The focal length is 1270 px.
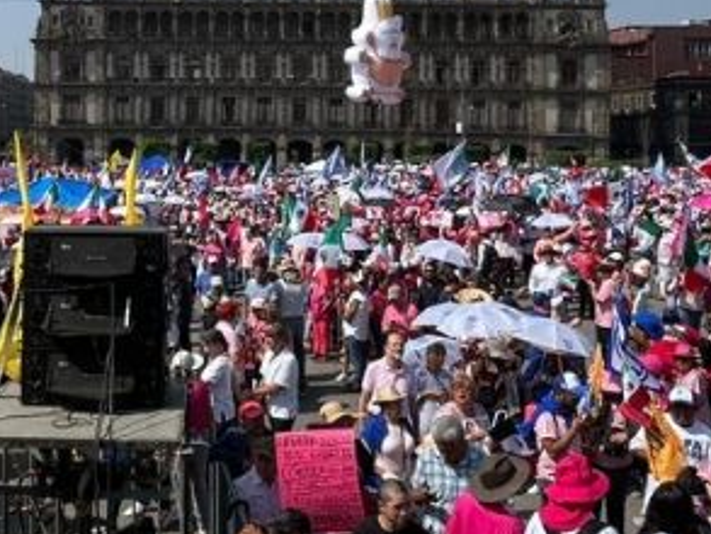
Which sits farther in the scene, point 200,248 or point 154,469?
point 200,248

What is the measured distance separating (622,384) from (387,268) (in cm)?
762

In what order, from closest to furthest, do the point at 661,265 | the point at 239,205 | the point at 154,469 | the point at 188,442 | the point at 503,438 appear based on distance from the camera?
the point at 188,442, the point at 154,469, the point at 503,438, the point at 661,265, the point at 239,205

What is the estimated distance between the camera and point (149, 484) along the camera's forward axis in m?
8.15

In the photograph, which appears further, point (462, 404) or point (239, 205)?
point (239, 205)

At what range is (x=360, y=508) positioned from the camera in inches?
257

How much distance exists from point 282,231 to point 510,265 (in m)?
3.95

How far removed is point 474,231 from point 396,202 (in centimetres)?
751

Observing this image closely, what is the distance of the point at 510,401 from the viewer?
1073 centimetres

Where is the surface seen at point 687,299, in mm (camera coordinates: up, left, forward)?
(-377, -3687, 15042)

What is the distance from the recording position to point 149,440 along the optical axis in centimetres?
655

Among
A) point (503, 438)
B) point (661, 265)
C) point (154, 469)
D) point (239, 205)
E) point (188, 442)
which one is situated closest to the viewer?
point (188, 442)

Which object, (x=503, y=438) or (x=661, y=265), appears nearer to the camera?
(x=503, y=438)

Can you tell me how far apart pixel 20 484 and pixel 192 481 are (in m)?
1.40

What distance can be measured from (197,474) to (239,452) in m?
0.84

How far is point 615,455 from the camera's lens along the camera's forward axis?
25.2ft

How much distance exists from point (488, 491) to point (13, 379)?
4015 mm

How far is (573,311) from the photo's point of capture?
1447cm

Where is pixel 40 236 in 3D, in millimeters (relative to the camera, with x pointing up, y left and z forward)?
(176, 1839, 7241)

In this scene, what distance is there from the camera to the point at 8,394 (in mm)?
7853

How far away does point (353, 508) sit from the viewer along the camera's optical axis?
6.48m

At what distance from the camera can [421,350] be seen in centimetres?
996

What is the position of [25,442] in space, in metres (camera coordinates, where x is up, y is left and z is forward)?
(-0.93, 1.75, 6.58)
